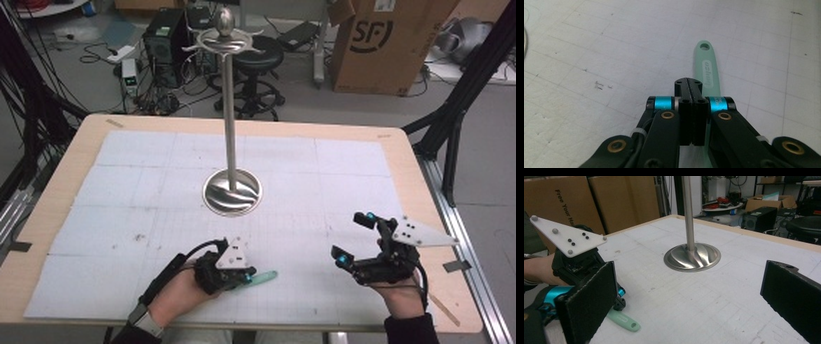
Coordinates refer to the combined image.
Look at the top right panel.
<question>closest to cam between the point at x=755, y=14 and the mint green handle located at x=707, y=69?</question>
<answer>The mint green handle located at x=707, y=69, by the look of it.</answer>
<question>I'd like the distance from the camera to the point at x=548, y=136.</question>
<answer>Roughly 10.5 cm.</answer>
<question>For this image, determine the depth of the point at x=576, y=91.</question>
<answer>12.0 cm, roughly.</answer>
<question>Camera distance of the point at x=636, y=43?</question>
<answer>It's roughly 14.1 cm from the lens.</answer>
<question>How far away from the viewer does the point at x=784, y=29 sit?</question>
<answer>Looks like 14.4 cm.</answer>
